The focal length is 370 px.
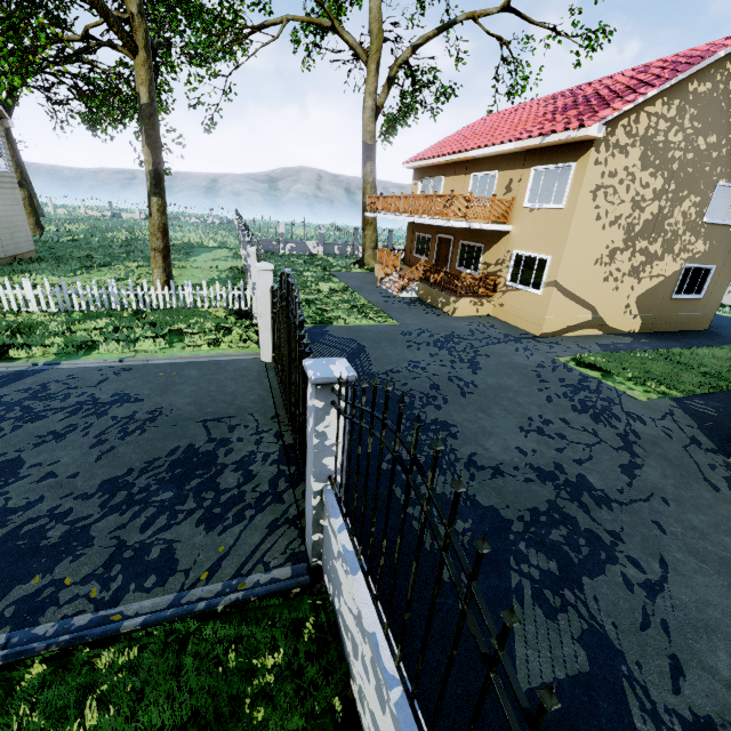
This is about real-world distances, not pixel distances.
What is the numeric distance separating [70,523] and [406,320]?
12.0 meters

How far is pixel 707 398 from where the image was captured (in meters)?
9.79

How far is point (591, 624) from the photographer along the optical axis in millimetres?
3963

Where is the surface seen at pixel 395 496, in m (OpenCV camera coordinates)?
(0.46, 1.98, 5.53)

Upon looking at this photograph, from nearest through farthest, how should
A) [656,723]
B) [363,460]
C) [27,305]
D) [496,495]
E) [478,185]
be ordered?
[656,723] < [496,495] < [363,460] < [27,305] < [478,185]

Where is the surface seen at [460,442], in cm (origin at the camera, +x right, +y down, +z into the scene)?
(182, 147, 698)

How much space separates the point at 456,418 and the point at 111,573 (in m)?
6.17

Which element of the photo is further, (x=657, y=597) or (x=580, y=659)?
(x=657, y=597)

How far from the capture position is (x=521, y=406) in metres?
8.55

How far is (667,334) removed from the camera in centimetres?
1578

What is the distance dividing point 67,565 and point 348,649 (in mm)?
3289

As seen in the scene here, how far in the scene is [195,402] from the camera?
24.7ft

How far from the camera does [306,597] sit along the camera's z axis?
4016 mm

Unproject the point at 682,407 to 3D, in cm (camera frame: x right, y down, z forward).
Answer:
(794, 104, 916)

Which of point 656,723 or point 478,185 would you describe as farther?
point 478,185

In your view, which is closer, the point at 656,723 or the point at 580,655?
the point at 656,723

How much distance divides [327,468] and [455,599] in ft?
6.91

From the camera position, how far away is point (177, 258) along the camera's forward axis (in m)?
23.0

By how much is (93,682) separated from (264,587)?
152cm

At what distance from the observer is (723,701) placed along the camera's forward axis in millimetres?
3389

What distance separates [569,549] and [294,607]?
11.8 feet

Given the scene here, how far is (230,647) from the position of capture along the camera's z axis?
11.6 feet

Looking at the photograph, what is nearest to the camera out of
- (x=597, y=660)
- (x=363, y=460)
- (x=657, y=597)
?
(x=597, y=660)
